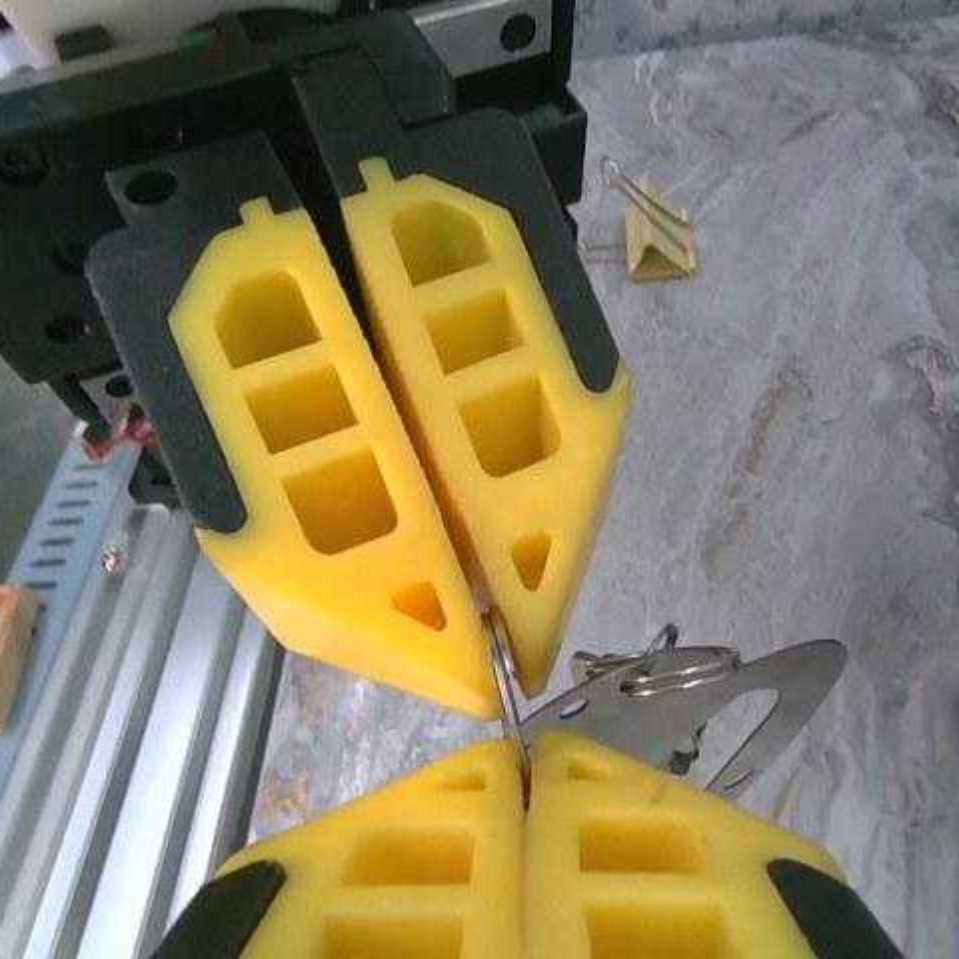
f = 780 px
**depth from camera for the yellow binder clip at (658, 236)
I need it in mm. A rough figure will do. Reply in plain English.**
The distance between the lens and the yellow binder clip at (658, 236) is 400 mm.

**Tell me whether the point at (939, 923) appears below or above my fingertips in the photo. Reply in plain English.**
In the photo, the point at (939, 923) is below the fingertips.

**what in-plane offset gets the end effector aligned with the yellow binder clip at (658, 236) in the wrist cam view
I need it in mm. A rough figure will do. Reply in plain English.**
Getting the TCP in line with the yellow binder clip at (658, 236) takes 73 mm to the right and 15 mm up.

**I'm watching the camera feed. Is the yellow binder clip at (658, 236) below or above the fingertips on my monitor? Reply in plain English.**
In the shot, the yellow binder clip at (658, 236) is above the fingertips.

